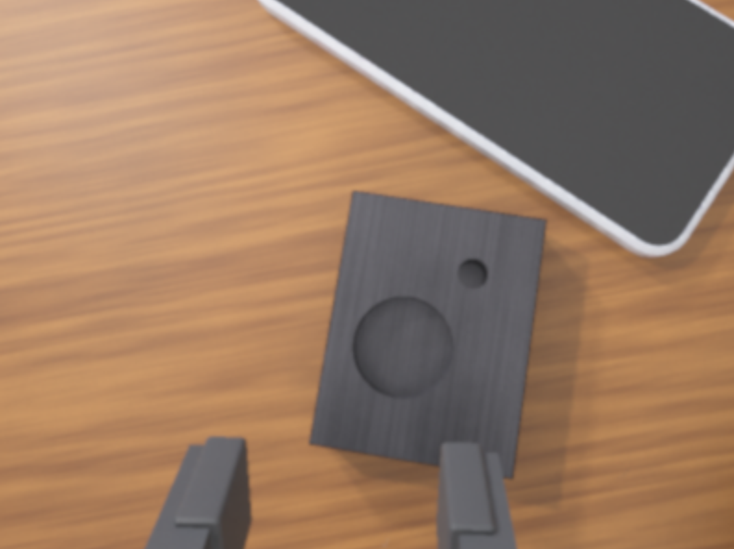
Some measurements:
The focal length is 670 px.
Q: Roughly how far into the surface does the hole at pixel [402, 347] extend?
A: 0.9 centimetres
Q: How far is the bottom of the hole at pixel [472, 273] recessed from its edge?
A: 1.2 centimetres
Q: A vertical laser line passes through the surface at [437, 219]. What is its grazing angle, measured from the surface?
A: 90 deg
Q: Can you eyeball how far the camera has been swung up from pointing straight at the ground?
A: 7 deg
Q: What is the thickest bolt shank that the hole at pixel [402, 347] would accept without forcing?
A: 2.6 centimetres
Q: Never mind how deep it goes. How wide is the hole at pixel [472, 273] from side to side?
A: 0.8 centimetres
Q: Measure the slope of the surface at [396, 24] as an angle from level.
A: 0 deg
